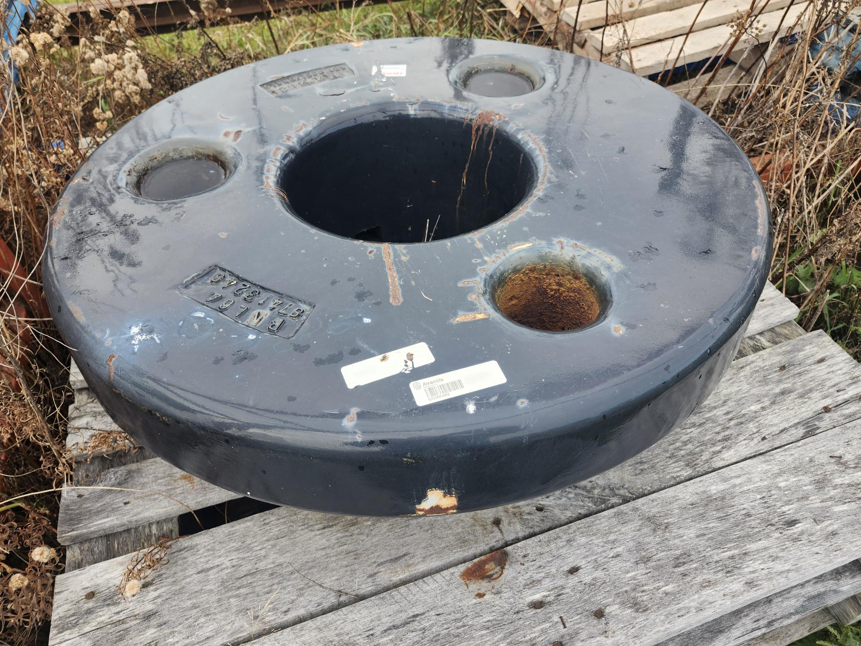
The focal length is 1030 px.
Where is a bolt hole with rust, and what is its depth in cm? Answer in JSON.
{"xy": [548, 297], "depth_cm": 126.9}
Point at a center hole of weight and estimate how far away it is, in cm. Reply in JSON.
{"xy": [410, 177], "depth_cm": 160.8}
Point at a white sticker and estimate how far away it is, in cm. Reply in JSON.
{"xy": [457, 382], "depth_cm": 111.2}
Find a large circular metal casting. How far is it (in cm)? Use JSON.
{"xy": [406, 271], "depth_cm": 122.9}
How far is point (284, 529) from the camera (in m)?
1.355
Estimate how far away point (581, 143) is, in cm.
140.4
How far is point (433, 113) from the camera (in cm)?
151.4
